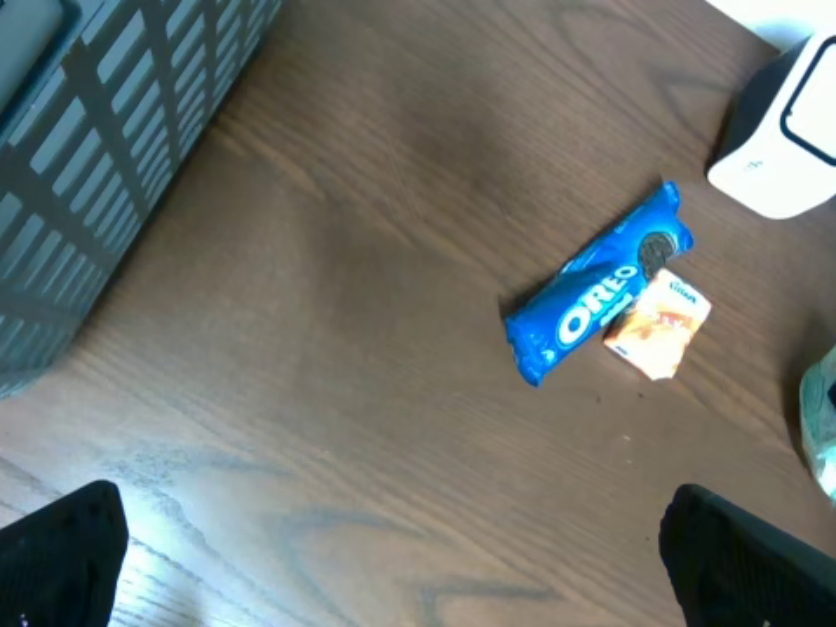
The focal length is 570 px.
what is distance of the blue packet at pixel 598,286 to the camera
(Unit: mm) 409 mm or so.
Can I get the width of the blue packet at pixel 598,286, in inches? I'd put it at 2.2 in.
